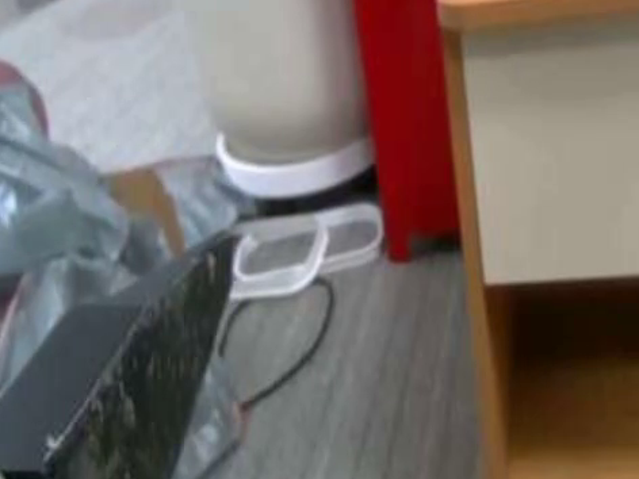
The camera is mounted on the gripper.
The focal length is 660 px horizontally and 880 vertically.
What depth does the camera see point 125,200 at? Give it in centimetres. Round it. 92
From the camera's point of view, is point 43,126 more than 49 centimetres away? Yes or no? Yes.
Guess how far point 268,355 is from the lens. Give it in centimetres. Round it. 98
